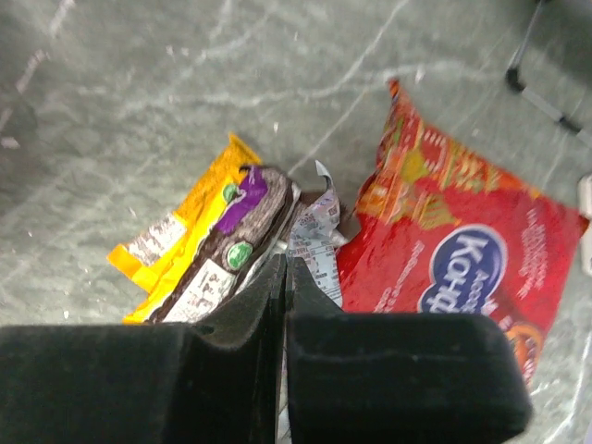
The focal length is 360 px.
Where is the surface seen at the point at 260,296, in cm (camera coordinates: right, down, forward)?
(-1.1, 2.1, 9.8)

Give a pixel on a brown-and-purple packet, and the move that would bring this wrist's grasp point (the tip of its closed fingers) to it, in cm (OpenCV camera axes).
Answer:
(236, 236), offset (-3.9, -0.6, 8.1)

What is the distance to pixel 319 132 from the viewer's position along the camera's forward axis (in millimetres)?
294

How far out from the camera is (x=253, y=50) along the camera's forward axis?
10.95 inches

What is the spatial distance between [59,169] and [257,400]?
0.247 meters

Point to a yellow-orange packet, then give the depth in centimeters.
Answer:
[171, 254], 23.7 centimeters

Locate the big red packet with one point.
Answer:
(453, 251)

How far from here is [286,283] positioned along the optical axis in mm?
111

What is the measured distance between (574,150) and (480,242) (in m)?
0.216

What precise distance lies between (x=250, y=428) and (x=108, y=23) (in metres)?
0.282

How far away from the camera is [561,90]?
1.214 ft

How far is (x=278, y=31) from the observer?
0.284 m

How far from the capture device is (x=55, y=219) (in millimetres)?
241

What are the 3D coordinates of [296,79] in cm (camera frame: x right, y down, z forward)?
(-0.5, -11.1, 28.8)

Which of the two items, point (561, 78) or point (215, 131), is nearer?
point (215, 131)

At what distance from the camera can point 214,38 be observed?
27.0 centimetres

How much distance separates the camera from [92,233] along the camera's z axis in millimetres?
248

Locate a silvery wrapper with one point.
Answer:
(314, 236)

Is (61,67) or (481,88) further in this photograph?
(481,88)

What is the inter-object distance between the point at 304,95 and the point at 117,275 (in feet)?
0.635
